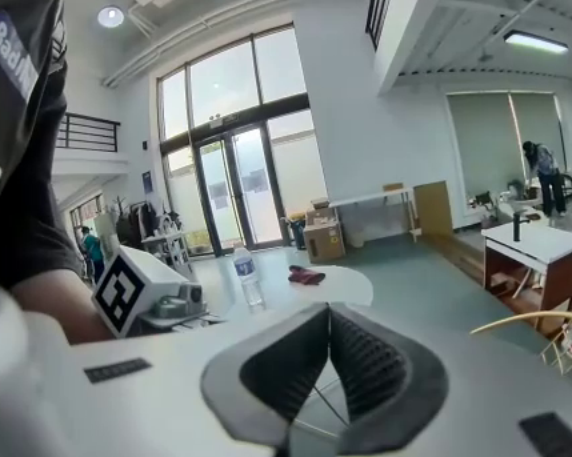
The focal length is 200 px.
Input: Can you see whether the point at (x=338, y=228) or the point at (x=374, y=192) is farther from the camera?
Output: point at (x=374, y=192)
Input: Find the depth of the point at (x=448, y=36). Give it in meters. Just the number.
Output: 1.3
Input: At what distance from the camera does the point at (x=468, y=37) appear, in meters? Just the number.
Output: 1.2
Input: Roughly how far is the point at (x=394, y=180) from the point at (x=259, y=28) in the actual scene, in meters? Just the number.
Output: 4.1
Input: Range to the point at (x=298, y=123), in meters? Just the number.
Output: 3.4
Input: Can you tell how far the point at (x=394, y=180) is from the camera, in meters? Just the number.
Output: 2.9
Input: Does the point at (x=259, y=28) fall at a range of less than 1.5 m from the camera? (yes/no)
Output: no
